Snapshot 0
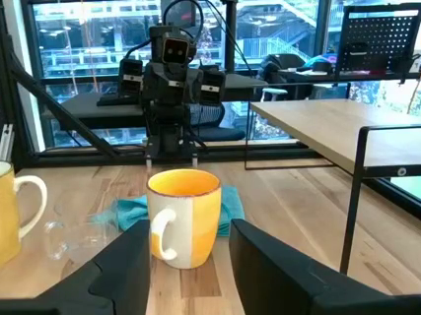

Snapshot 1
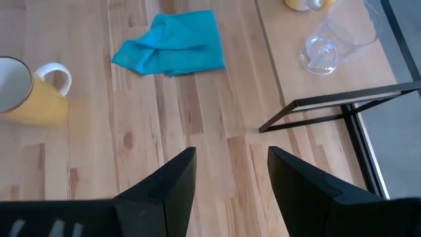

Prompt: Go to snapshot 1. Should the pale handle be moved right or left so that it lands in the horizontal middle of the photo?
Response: right

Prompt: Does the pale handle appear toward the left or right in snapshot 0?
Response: left

